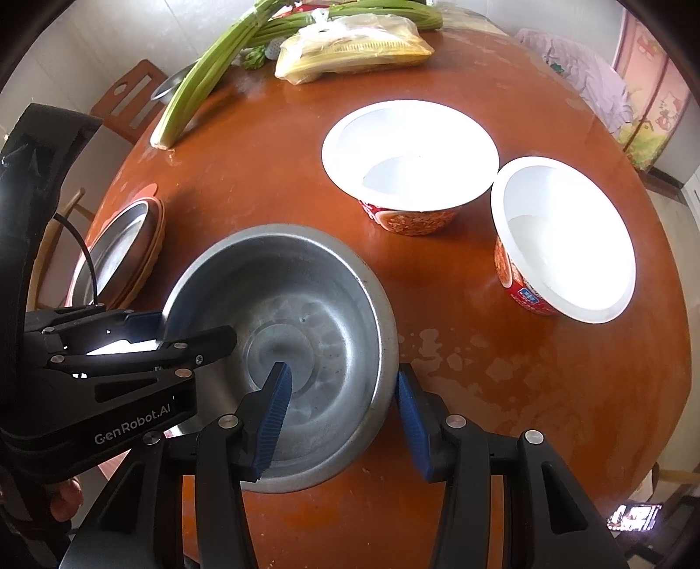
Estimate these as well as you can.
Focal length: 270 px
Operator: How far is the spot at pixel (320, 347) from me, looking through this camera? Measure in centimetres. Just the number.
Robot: 15.6
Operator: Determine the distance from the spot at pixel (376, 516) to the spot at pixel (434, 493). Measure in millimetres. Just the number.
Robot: 38
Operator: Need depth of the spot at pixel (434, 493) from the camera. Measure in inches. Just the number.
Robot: 4.9
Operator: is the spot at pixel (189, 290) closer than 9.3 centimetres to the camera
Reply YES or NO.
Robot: NO.
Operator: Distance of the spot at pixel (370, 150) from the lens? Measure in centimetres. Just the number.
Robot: 18.2
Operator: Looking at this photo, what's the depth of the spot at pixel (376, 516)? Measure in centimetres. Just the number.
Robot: 12.5
